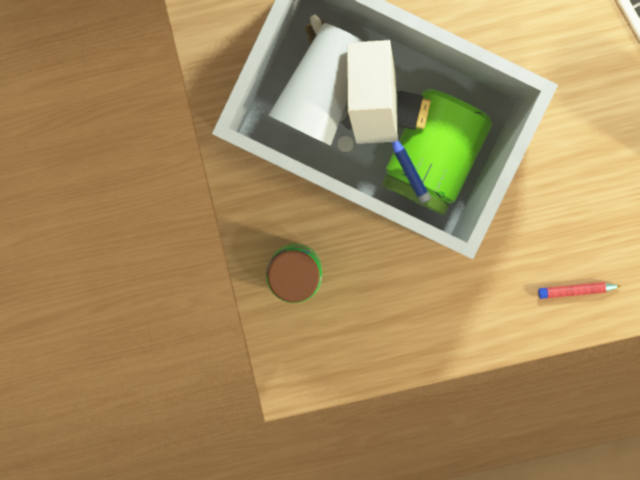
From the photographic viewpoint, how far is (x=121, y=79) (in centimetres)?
241.0

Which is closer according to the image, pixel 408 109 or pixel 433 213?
pixel 408 109

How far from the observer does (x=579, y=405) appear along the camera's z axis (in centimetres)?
244.3

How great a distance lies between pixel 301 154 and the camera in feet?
4.869

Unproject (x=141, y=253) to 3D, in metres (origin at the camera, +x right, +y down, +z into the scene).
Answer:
(-0.340, 0.026, 2.427)

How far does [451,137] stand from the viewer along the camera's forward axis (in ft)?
4.584

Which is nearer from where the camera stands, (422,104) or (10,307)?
(422,104)

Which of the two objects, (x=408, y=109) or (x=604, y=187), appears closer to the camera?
(x=408, y=109)

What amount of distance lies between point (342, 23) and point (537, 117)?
0.932 feet

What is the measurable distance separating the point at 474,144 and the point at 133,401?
123.0 centimetres

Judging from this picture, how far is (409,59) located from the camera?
4.850ft

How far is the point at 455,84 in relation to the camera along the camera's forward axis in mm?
1480

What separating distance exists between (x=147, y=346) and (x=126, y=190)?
30.1 cm

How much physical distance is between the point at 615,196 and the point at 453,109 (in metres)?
0.239

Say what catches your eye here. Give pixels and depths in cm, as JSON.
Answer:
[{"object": "marker", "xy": [411, 172], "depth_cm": 138.6}, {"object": "jar", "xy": [294, 273], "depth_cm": 138.3}]

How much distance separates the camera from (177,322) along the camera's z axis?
7.986 feet

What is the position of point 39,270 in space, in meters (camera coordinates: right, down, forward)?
(-0.535, 0.058, 2.429)

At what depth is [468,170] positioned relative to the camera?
1.427m
